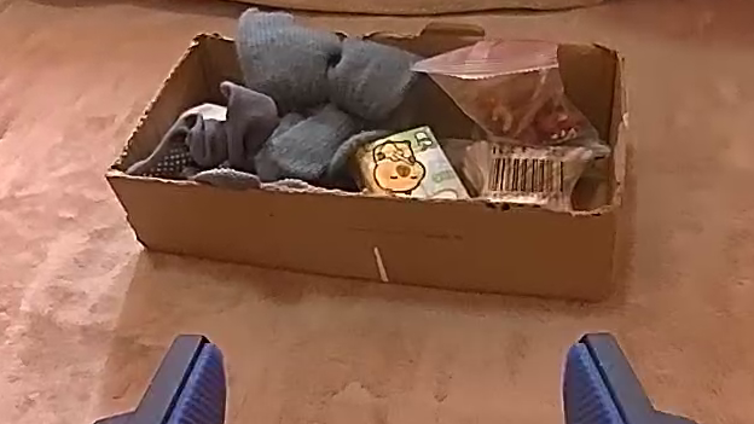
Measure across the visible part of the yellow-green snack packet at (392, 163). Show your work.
Actual span ≈ 4.9 cm
Endpoints: (354, 163), (450, 163)
Span in the image = 450 - 354 = 96 px
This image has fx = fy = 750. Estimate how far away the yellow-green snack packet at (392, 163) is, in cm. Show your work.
Depth = focal length * actual span / span in the image = 750 * 4.9 / 96 = 38.3 cm
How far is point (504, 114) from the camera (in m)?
0.368
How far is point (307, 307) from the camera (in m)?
0.368
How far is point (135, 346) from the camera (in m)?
0.365
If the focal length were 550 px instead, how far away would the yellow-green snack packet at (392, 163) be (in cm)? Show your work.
Depth = focal length * actual span / span in the image = 550 * 4.9 / 96 = 28.1 cm
